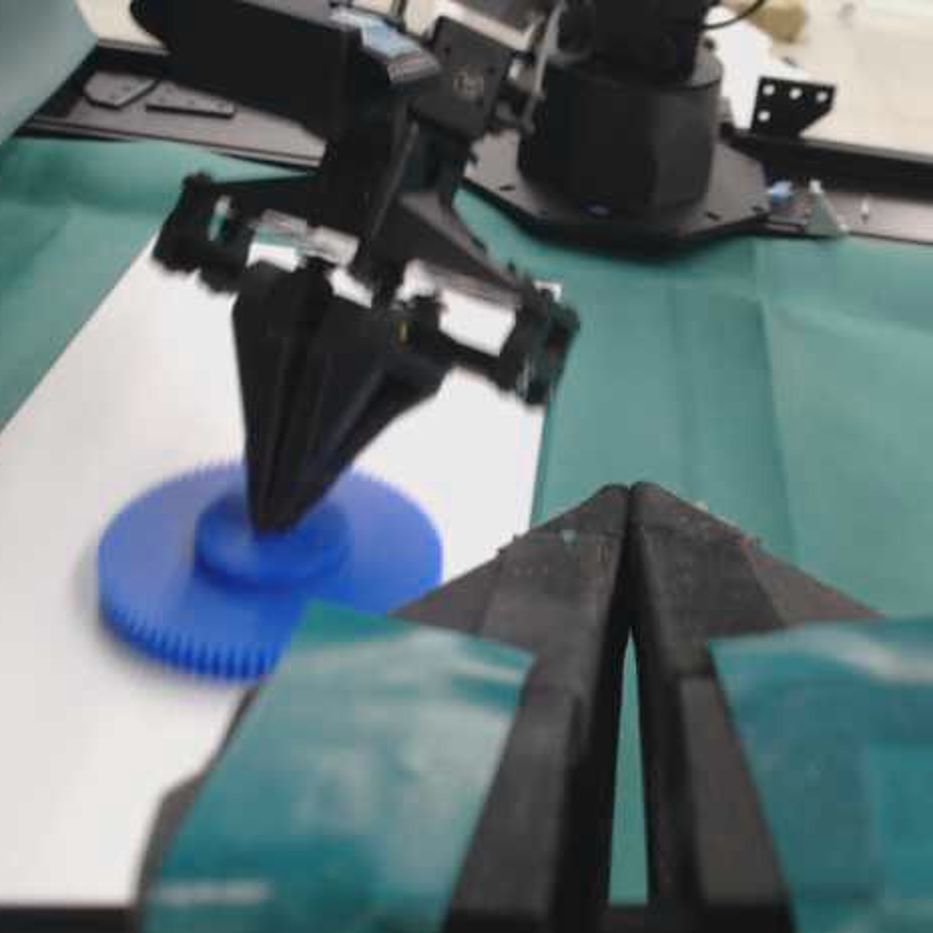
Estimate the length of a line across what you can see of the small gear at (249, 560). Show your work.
True size: about 12.1 cm
Edge pixels: (115, 628), (393, 489)
Apparent size = sqrt((393 - 115)^2 + (628 - 489)^2) = 311 px
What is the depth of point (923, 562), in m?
0.557
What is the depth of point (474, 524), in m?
0.523
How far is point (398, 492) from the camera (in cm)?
51.3
